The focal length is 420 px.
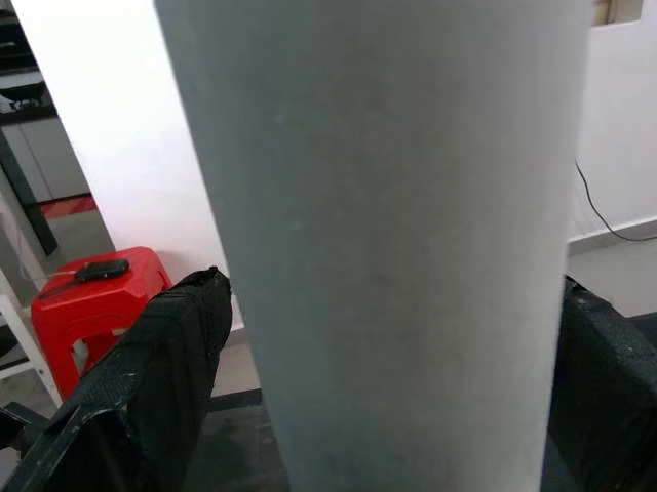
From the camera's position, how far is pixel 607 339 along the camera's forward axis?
6.9cm

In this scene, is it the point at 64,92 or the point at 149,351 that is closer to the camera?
the point at 149,351

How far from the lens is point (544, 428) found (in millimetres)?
73

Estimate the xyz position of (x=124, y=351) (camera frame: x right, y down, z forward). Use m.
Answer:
(-0.033, 0.018, 0.067)

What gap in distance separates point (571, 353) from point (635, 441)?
0.016 meters

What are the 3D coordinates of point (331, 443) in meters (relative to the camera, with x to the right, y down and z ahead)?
(0.000, 0.032, 0.064)

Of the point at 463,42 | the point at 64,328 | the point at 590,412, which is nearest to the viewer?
the point at 463,42

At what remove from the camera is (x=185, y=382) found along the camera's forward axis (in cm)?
7.3

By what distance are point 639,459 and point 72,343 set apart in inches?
42.89

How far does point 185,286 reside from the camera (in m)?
0.093

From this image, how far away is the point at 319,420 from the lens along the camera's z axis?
63mm

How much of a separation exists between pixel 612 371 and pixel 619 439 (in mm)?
10

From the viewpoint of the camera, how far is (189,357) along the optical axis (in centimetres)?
7.6

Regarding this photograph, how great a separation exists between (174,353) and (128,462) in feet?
0.057

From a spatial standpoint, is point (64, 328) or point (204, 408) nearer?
point (204, 408)

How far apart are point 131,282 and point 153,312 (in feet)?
3.149

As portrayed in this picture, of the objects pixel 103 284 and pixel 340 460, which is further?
pixel 103 284

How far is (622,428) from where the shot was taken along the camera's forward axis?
2.50 inches

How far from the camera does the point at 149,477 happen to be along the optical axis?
0.063 metres

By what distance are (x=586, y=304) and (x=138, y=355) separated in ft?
0.261

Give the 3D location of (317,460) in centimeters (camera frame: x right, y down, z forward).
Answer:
(-0.2, 3.6, 6.6)

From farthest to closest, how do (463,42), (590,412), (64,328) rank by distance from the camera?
(64,328)
(590,412)
(463,42)

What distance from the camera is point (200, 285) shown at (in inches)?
3.67
